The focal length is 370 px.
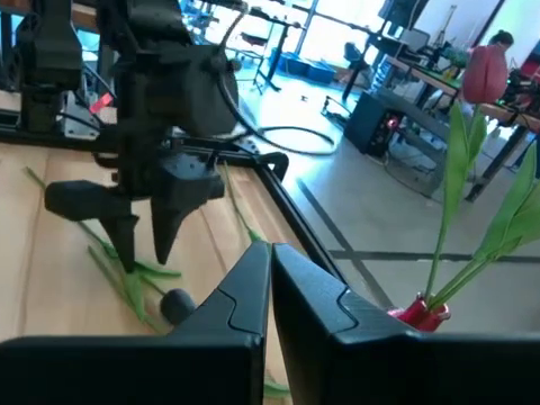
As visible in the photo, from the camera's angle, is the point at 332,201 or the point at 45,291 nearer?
the point at 45,291

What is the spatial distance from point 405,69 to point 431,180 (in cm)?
108.5

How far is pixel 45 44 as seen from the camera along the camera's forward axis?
1.425ft

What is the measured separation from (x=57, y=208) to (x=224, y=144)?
40.7 cm

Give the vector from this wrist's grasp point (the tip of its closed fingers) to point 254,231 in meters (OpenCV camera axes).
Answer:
(-0.025, 0.024, 0.422)

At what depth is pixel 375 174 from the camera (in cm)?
316.1

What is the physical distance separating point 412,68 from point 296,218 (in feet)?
10.827

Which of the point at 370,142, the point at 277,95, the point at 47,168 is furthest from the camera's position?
the point at 277,95

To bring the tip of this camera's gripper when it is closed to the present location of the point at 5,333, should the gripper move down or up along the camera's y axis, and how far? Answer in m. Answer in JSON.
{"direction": "down", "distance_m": 0.094}

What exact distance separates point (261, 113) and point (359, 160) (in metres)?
1.022

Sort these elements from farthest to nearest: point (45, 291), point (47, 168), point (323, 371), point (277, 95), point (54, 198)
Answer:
point (277, 95) > point (47, 168) > point (45, 291) > point (54, 198) > point (323, 371)

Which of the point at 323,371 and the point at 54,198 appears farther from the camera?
the point at 54,198

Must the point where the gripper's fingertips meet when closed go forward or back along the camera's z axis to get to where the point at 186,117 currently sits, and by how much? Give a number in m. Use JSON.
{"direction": "forward", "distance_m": 0.173}

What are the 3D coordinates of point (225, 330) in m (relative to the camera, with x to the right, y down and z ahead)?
(-0.007, 0.021, 0.059)

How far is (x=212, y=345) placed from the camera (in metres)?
0.035

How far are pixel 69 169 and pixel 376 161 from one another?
10.609 feet

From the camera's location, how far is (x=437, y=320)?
1.037ft

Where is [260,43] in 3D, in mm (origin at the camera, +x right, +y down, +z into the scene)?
(-124, -1990, 4525)

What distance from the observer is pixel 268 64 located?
467.6 cm

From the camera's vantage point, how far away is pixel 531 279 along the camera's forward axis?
100.33 inches

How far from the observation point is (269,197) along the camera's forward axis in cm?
62.5

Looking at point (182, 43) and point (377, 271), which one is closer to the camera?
point (182, 43)

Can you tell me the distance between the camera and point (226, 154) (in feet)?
2.188

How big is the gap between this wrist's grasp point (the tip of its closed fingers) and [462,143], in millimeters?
261

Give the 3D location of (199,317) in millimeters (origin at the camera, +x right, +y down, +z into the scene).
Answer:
(-12, 20, 62)

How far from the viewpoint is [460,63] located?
3.269 meters

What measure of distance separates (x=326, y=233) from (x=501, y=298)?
1.087 metres
